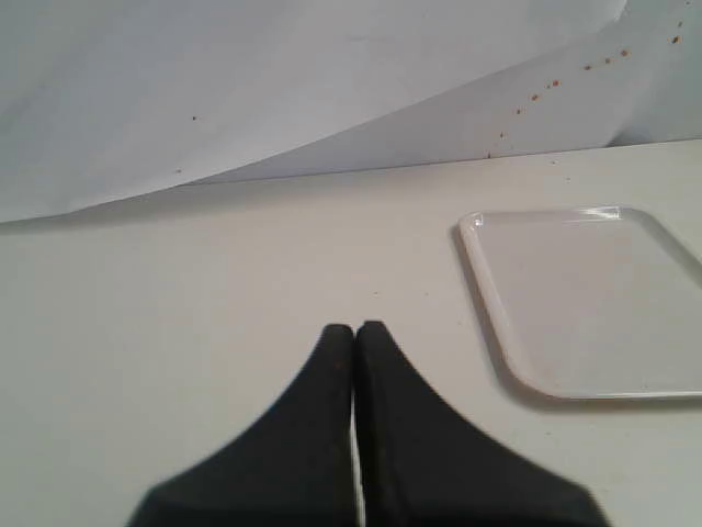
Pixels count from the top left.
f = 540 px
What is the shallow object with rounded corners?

A tray

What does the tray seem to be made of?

Plastic

What's the distance to the white tray at (592, 298) from the camera position, in m?

~0.427m.

I want to know how far the surface at (405, 225) is from the camera. In m, please.

~0.542m.

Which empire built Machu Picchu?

The Inca Empire

Give the range difference of the surface at (591, 153) relative to the white backdrop sheet at (221, 77). In m, please.

~0.145m.

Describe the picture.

A dark gripper points over a pale, mostly bare tabletop with a shallow tray on the right and a white sheet with some reddish-brown spots behind it.

Does the white table at (166, 331) sit beyond the 0.69m mark from the camera? True or false?

False.

